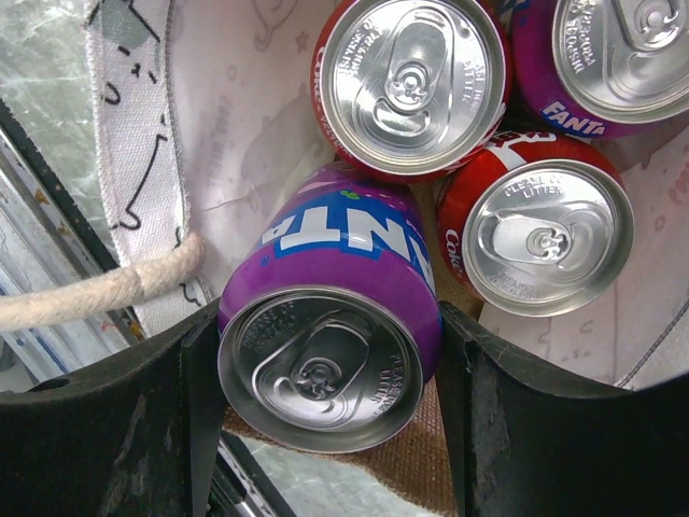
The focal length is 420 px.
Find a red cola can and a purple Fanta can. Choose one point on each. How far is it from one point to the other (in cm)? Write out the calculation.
Red cola can: pixel (536, 218), depth ≈ 13.3 cm
Purple Fanta can: pixel (328, 317), depth ≈ 10.2 cm
Gap across the image ≈ 6.9 cm
Depth gap = 13.3 - 10.2 = 3.1 cm
Distance = √(gap across the image² + depth gap²) = √(6.9² + 3.1²) = 7.6 cm
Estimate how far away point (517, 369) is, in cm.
8.4
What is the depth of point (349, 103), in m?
0.127
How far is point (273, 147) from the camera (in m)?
0.180
